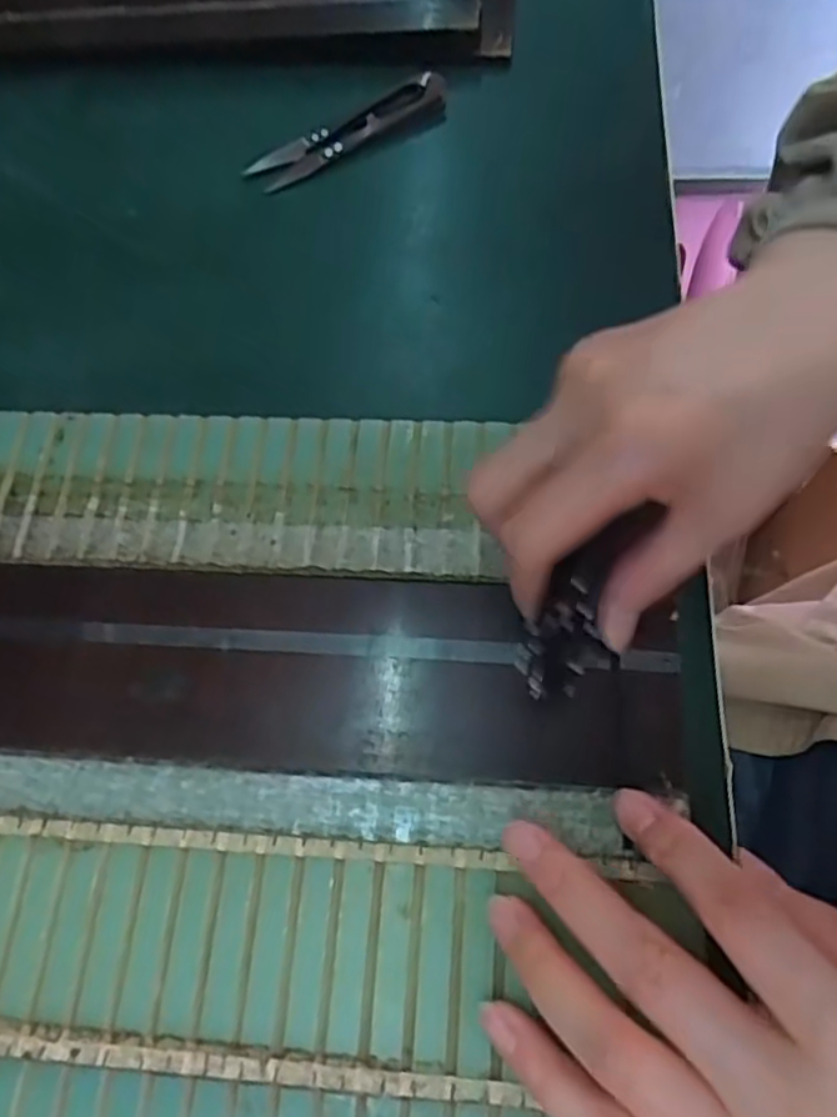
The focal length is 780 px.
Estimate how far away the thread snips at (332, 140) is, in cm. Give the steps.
Endpoints: (246, 179), (442, 76)
Physical span ≈ 10.4 cm
Span in pixels = √((442 − 246)² + (179 − 76)²) = 221 px
Depth = focal length × physical span / span in pixels = 780 × 10.4 / 221 = 36.7 cm
